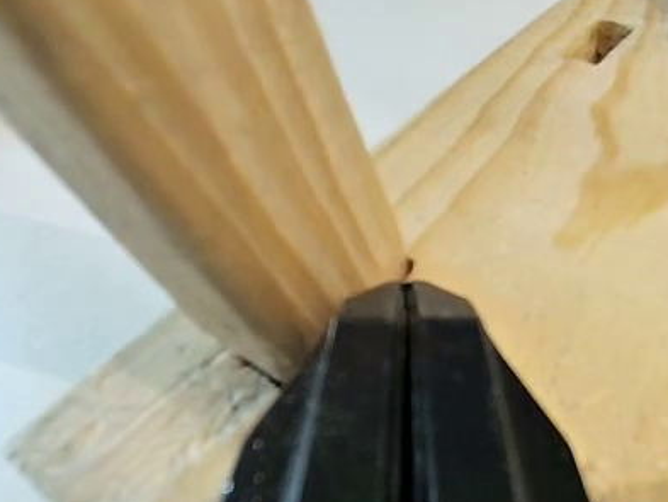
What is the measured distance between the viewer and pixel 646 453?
7.5 cm

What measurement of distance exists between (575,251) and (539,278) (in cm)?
1.1

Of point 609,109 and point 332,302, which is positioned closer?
point 332,302

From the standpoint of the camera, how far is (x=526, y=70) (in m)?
0.15

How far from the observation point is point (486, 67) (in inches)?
6.06

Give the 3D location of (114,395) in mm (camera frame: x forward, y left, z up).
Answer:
(94, 38, -25)

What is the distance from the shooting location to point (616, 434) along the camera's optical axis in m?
0.08

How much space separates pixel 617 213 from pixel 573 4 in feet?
0.34

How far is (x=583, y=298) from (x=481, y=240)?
0.078 ft

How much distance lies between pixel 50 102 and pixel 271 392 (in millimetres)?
51

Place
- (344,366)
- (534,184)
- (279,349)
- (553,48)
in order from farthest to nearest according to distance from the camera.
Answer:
(553,48)
(534,184)
(279,349)
(344,366)

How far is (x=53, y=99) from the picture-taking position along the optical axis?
0.07 metres

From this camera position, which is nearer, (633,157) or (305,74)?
(305,74)

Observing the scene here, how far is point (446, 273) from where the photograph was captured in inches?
4.02

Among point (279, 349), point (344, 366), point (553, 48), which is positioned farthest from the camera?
point (553, 48)

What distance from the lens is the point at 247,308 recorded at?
0.266 ft

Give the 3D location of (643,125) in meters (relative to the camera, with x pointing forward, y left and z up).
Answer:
(0.128, -0.080, 0.033)

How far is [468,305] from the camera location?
0.249 feet

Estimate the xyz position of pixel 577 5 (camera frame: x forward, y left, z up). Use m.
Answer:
(0.173, -0.083, 0.083)

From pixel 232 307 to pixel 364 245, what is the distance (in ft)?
0.09

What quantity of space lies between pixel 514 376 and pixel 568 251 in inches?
1.91

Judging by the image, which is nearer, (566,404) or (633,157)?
(566,404)

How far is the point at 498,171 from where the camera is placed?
120 mm
